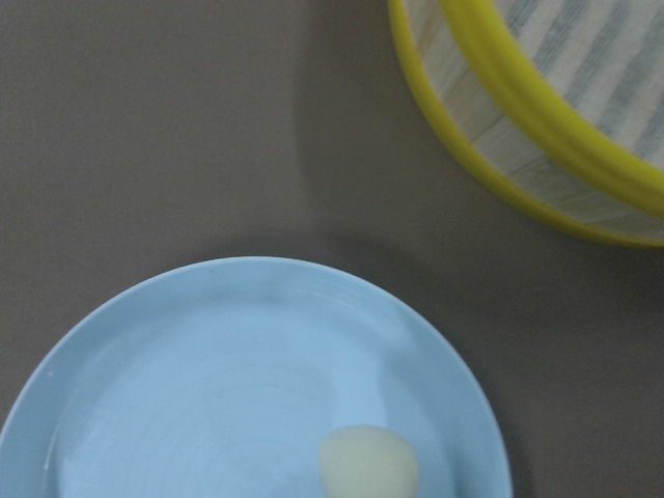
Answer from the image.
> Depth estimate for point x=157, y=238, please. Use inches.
7.7 in
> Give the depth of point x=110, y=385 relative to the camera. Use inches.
7.3 in
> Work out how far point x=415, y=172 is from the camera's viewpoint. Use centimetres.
19.7 cm
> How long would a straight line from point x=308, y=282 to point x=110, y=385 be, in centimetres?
8.6 cm
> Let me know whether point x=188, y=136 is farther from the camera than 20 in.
no
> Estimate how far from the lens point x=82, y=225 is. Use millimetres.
194 mm
